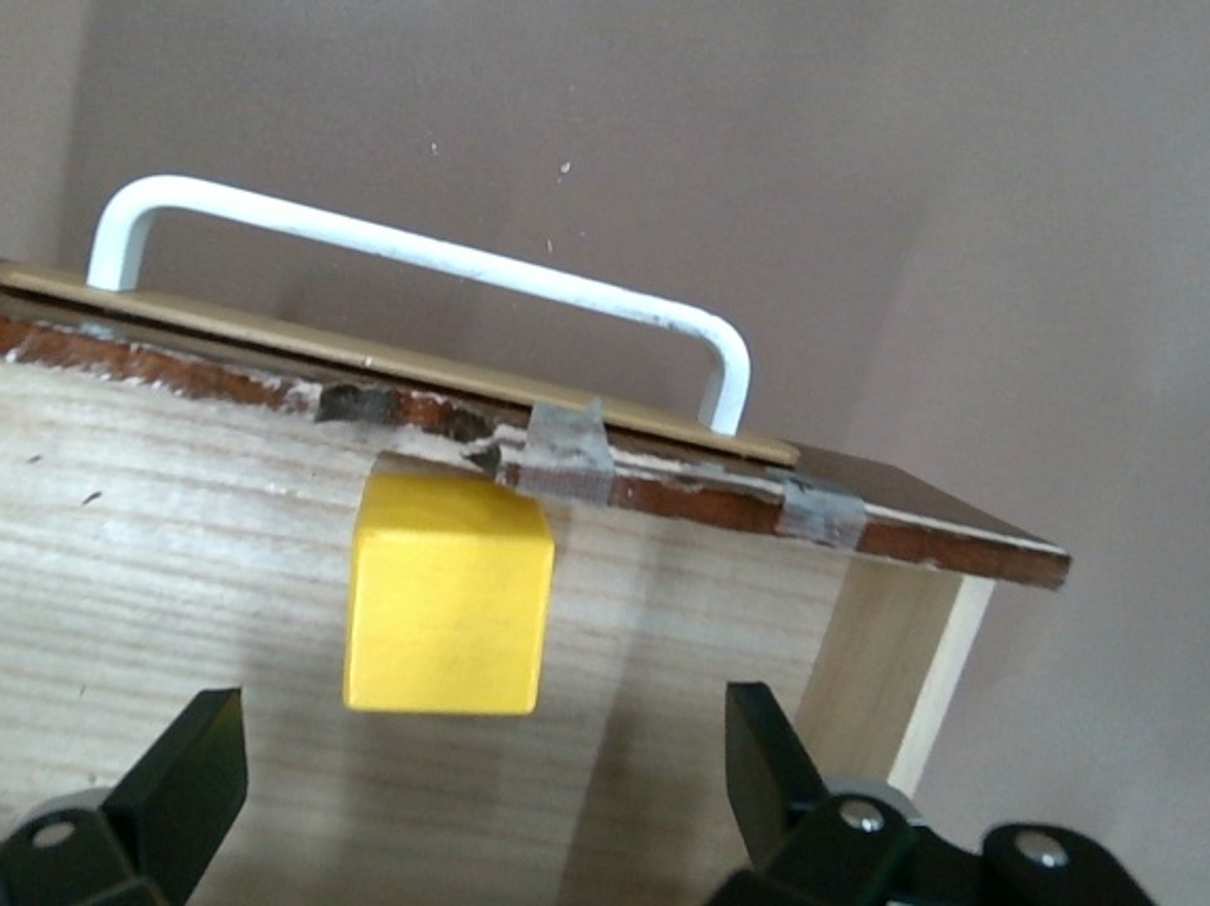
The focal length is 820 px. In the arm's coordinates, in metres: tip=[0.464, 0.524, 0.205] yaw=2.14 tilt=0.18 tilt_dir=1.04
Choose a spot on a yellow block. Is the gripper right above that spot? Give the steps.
Yellow block: pixel (454, 557)
Spot straight below the gripper: (482, 606)
Error right in the picture ≈ -0.006 m
Error up in the picture ≈ 0.013 m
Picture right, in the arm's axes = (cos(yaw), sin(yaw)) = (cos(2.14), sin(2.14)) = (-0.539, 0.842)
Picture up, in the arm's axes = (-sin(yaw), cos(yaw)) = (-0.842, -0.539)
Move = error right × picture right + error up × picture up = -0.006 × (-0.539, 0.842) + 0.013 × (-0.842, -0.539) = (-0.008, -0.012) m
New position = tip + move = (0.464, 0.524) + (-0.008, -0.012) = (0.456, 0.512) m
Distance to move = √((-0.008)² + (-0.012)²) = 0.014 m
Lined up (within 0.02 m)? 0.014 < 0.02, so yes
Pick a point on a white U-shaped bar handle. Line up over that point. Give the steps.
White U-shaped bar handle: pixel (125, 222)
Spot straight below the gripper: (482, 606)
Error right in the picture ≈ -0.080 m
Error up in the picture ≈ 0.093 m
Picture right, in the arm's axes = (cos(yaw), sin(yaw)) = (cos(2.14), sin(2.14)) = (-0.539, 0.842)
Picture up, in the arm's axes = (-sin(yaw), cos(yaw)) = (-0.842, -0.539)
Move = error right × picture right + error up × picture up = -0.080 × (-0.539, 0.842) + 0.093 × (-0.842, -0.539) = (-0.035, -0.117) m
New position = tip + move = (0.464, 0.524) + (-0.035, -0.117) = (0.429, 0.407) m
Distance to move = √((-0.035)² + (-0.117)²) = 0.122 m
Lined up to begin with (within 0.02 m)? 0.122 ≥ 0.02, so no
